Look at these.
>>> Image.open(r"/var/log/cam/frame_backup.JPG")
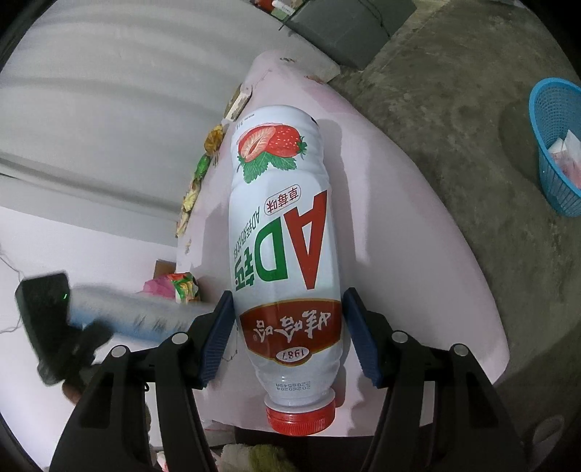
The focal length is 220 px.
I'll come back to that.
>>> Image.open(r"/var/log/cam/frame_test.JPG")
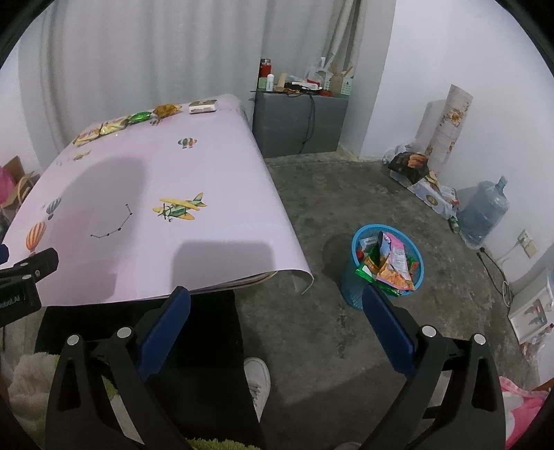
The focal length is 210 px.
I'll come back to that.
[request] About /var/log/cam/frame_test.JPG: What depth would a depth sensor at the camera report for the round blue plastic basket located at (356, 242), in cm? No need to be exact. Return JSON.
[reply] {"result_cm": 58}
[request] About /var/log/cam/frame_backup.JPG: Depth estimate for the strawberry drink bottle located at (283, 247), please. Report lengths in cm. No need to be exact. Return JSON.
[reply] {"result_cm": 10}
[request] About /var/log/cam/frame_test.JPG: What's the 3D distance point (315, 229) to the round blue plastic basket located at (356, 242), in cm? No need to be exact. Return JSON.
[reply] {"result_cm": 31}
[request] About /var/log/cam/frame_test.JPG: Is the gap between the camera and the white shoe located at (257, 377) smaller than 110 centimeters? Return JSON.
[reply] {"result": true}
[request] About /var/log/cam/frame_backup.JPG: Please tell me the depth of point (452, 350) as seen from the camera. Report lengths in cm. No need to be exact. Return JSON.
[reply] {"result_cm": 6}
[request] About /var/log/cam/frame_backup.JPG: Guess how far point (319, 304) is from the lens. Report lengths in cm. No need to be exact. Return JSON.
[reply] {"result_cm": 10}
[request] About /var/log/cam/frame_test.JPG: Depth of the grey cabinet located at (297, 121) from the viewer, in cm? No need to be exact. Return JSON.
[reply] {"result_cm": 109}
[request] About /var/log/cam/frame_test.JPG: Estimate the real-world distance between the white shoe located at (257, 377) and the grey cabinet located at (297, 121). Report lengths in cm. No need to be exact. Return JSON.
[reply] {"result_cm": 119}
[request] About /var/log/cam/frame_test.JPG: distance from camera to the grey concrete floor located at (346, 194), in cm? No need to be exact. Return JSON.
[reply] {"result_cm": 106}
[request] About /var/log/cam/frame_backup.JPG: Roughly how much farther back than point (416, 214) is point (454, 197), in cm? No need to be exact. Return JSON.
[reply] {"result_cm": 33}
